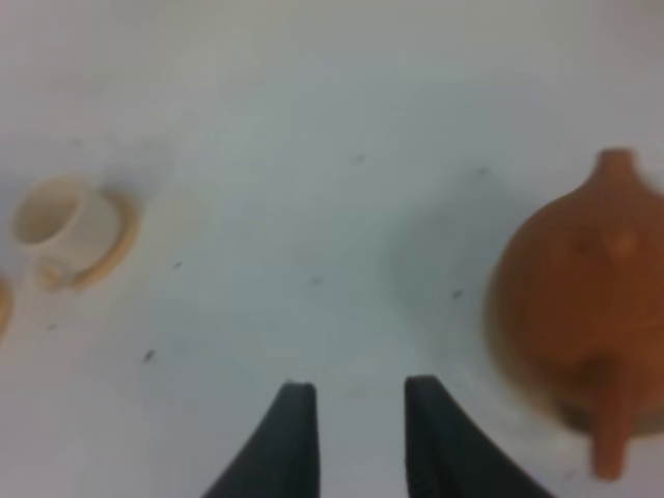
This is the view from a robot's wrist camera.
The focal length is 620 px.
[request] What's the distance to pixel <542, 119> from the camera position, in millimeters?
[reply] 350 millimeters
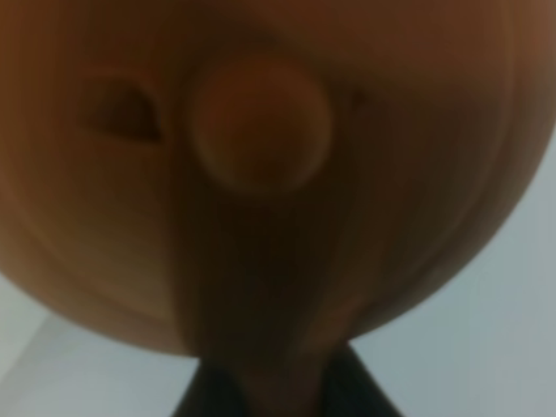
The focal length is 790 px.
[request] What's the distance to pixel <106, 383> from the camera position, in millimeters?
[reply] 450 millimeters
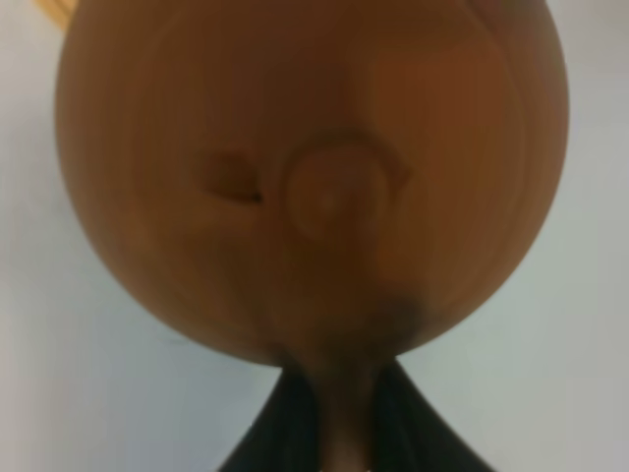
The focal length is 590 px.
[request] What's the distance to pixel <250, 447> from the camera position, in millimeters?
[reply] 86 millimeters
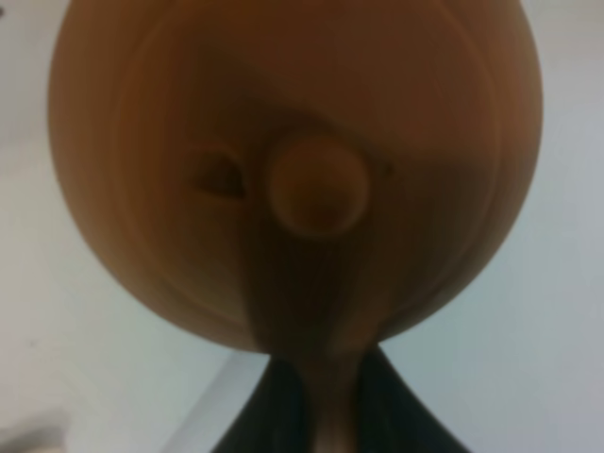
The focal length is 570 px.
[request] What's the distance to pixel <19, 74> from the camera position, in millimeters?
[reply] 150 millimeters
